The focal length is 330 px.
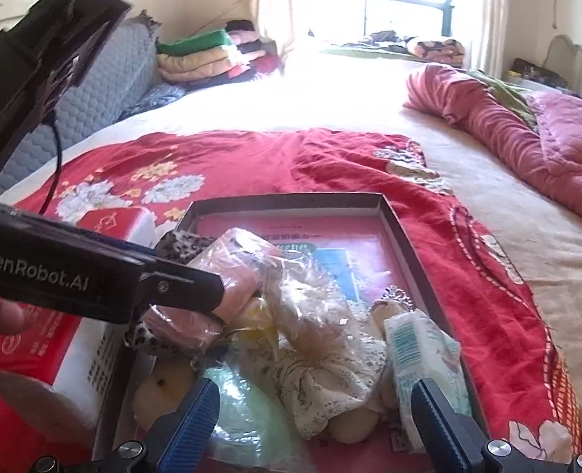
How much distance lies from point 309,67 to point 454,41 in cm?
138.0

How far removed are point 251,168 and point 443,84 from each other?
720 millimetres

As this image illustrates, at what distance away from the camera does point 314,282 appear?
0.17 meters

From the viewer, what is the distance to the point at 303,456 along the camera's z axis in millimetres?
123

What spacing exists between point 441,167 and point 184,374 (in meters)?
0.57

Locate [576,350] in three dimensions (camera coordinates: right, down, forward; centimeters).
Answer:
(25.9, 8.9, 19.6)

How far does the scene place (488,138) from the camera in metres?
0.68

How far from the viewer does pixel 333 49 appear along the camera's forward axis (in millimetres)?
2586

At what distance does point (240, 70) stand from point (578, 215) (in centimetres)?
190.8

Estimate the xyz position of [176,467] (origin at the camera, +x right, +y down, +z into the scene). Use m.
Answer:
(-0.033, 0.059, 0.067)

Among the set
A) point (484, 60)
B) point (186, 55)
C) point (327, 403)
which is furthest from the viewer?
point (484, 60)

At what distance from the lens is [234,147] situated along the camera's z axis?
65.1 cm

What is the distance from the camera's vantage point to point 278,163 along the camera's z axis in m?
0.56

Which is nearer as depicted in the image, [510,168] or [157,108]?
[510,168]

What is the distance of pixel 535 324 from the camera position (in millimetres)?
213

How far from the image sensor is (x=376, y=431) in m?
0.16

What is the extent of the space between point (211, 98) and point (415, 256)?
1.31 meters

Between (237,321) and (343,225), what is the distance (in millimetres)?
216

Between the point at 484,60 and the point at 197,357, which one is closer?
the point at 197,357

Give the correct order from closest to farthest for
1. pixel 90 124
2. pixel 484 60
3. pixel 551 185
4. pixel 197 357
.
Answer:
pixel 197 357 < pixel 551 185 < pixel 90 124 < pixel 484 60

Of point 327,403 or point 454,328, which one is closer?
point 327,403

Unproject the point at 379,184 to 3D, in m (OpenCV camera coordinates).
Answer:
(0.119, -0.075, 0.434)

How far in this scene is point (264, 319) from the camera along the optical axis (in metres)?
0.18
